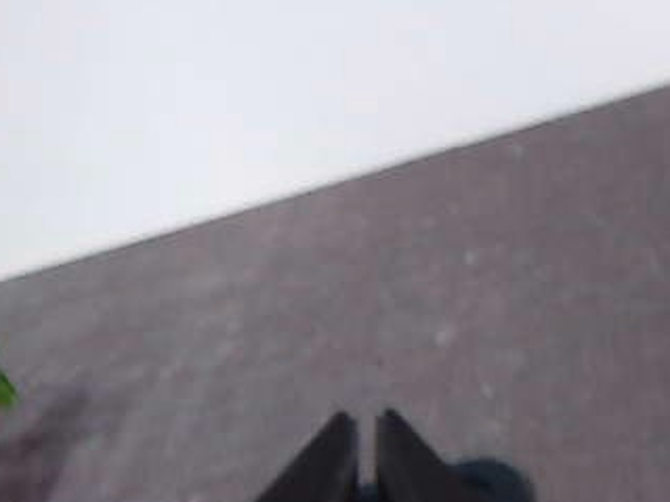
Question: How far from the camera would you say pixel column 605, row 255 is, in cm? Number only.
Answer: 54.0

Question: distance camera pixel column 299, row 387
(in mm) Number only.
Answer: 538

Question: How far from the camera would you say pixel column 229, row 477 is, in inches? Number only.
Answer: 19.3

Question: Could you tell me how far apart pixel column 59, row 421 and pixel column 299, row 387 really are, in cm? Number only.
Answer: 17.1

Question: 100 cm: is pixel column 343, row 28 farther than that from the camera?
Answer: no

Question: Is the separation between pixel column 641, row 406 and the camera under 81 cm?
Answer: yes

